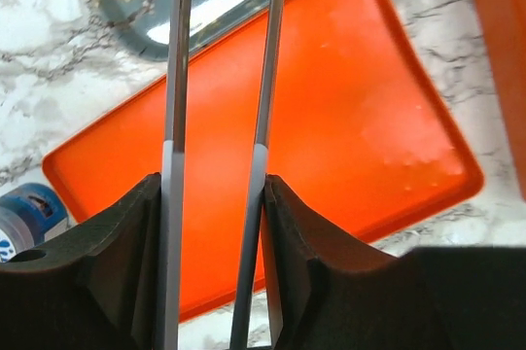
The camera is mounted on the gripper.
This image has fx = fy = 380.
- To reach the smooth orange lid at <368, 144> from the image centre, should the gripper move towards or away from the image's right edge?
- Towards.
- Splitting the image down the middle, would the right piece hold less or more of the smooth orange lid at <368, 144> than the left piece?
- More.
